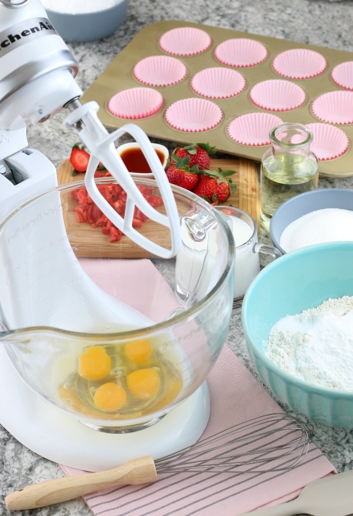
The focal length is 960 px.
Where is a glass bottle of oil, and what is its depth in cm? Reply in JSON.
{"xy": [286, 167], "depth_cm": 106.4}
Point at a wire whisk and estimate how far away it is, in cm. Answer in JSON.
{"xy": [201, 456], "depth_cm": 83.6}
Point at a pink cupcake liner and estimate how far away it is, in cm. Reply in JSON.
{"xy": [253, 128], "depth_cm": 119.3}
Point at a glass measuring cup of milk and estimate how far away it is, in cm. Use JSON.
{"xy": [244, 250], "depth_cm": 97.0}
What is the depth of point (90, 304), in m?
0.879
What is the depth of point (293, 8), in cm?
148.6
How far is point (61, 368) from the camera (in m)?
0.788
